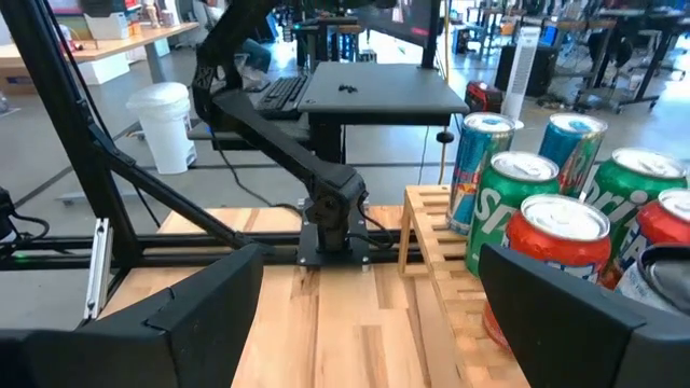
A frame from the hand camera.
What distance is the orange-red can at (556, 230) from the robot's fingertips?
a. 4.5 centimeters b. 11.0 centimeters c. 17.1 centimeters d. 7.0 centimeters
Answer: c
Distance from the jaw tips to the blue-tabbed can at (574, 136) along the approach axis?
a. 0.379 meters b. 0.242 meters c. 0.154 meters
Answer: b
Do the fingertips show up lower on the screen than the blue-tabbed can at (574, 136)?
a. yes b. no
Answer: a
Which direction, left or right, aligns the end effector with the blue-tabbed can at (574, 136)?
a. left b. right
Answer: b
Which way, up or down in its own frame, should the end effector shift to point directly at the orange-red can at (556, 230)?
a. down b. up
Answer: a
